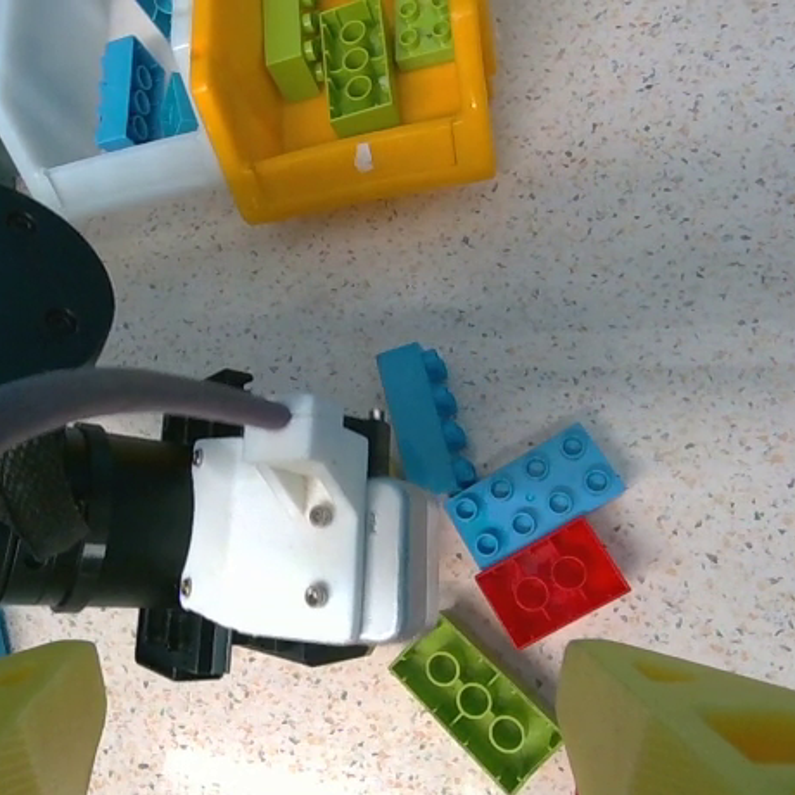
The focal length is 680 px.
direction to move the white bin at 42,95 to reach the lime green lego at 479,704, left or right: right
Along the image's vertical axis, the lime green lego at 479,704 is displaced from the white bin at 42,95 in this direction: down.
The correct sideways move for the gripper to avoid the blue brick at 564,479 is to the left.
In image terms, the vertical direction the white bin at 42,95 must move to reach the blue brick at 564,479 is down.
